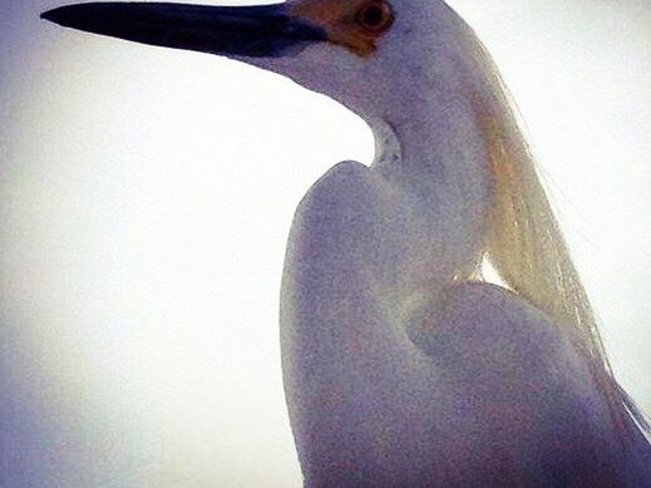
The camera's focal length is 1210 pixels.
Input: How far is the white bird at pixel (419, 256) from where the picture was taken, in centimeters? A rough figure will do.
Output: 38
